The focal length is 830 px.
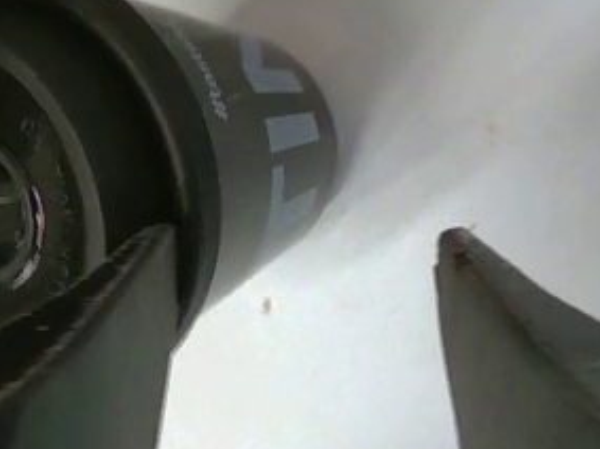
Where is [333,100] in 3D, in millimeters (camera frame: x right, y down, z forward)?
(10, -36, 235)

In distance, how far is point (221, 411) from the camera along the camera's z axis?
0.272m

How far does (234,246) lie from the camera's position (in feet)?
0.548

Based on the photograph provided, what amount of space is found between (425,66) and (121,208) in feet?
0.357

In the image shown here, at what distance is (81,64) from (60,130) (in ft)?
0.043

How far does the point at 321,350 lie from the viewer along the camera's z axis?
25.1 cm

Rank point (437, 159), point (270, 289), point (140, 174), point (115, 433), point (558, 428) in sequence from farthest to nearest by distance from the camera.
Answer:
point (270, 289), point (437, 159), point (140, 174), point (115, 433), point (558, 428)

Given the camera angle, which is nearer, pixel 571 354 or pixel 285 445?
pixel 571 354

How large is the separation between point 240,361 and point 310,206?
0.069 m

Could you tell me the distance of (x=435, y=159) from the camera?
225 millimetres

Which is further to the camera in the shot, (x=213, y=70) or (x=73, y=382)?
(x=213, y=70)

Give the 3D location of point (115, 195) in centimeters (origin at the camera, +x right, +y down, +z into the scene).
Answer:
(-3.1, -0.5, 14.2)

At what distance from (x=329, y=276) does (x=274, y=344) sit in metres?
0.030

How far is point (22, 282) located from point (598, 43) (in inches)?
5.70

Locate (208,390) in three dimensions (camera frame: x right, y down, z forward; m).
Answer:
(-0.029, 0.053, 0.273)

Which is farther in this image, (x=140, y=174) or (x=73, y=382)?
(x=140, y=174)

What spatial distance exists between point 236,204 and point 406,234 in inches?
3.20

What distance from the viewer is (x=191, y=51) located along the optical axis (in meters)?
0.161

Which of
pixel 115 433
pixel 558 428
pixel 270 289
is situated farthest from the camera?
pixel 270 289

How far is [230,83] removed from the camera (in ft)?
0.556

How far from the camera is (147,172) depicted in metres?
0.147

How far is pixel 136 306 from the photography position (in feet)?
0.392

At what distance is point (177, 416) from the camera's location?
28.0 cm
